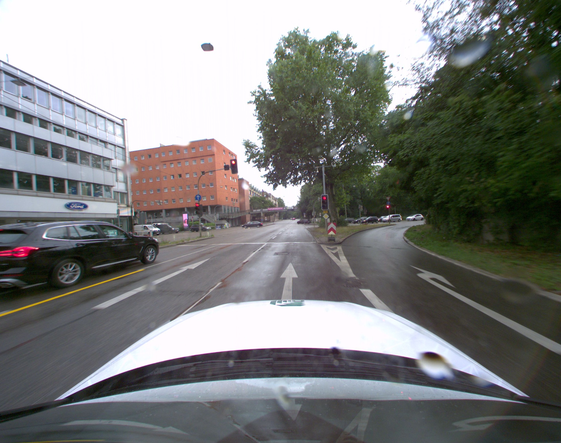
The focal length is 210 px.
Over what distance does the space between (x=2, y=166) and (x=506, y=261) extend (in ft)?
110

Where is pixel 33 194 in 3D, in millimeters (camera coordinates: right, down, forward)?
(-23551, -2355, 19674)

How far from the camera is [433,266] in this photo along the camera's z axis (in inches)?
277

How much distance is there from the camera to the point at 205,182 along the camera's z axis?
66625 millimetres

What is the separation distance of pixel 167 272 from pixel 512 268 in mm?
10040

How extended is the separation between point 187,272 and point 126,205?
34708 mm

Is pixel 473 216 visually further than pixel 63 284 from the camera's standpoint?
Yes

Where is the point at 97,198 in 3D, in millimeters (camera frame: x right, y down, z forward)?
(-22499, -2552, 25269)

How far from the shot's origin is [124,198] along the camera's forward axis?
1295 inches

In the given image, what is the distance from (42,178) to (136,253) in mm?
26753

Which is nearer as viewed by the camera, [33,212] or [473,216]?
[473,216]

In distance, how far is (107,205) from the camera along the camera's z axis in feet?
86.3

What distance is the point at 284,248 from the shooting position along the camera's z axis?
10.9 metres

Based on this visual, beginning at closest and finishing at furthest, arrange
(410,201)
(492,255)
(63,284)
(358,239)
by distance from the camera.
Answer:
(63,284) < (492,255) < (410,201) < (358,239)

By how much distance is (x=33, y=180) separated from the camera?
23526mm

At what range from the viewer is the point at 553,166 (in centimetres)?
557

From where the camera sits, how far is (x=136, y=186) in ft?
235

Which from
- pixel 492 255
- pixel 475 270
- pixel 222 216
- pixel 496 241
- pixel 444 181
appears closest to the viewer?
pixel 475 270

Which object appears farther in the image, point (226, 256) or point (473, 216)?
point (473, 216)

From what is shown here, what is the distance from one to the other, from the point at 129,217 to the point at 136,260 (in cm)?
3190

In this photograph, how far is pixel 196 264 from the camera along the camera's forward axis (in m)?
7.51

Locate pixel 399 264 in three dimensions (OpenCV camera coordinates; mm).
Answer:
(3977, 1511, 7254)

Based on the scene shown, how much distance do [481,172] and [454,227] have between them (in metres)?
5.04
